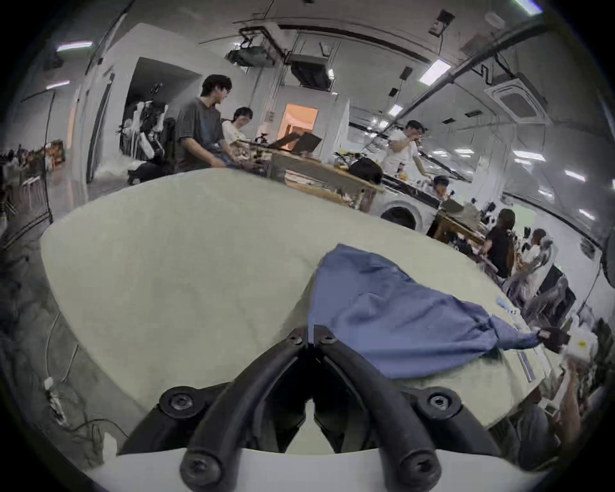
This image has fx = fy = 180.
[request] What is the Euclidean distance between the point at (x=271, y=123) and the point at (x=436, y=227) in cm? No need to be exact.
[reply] Somewhere around 606 cm.
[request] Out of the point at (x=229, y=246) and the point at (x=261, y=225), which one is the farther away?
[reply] The point at (x=261, y=225) is the farther one.
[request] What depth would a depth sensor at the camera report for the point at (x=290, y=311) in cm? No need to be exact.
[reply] 27 cm, roughly.
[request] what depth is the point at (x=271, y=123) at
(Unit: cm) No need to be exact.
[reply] It's roughly 523 cm from the lens.
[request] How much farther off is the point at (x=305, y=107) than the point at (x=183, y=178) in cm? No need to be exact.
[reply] 431 cm farther.
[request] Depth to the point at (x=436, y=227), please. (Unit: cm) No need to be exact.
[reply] Looks like 143 cm.
